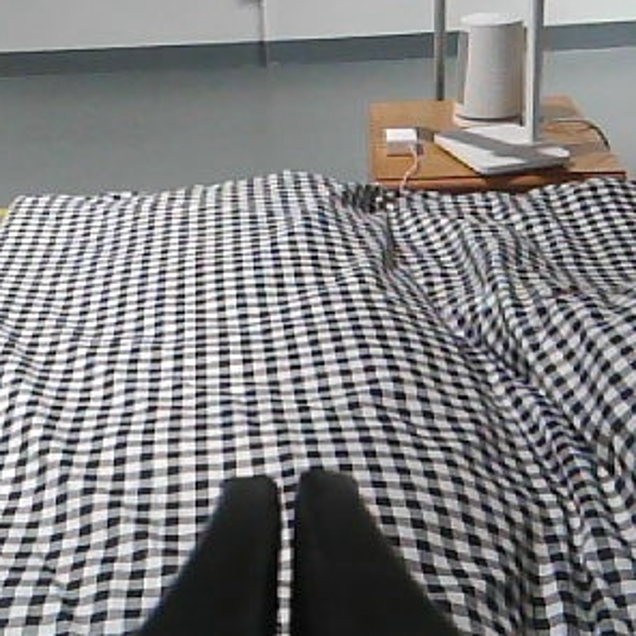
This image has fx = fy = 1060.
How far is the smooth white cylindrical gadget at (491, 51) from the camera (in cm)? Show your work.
True size ≈ 18.2 cm
Opposite edges: (488, 119), (494, 14)
Size in pixels = √((494 - 488)² + (119 - 14)²) = 105 px
Distance = focal length · true size / size in pixels = 1060 · 18.2 / 105 = 183.7 cm
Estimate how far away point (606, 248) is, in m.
1.287
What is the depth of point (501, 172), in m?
1.670
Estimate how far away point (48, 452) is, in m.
0.843
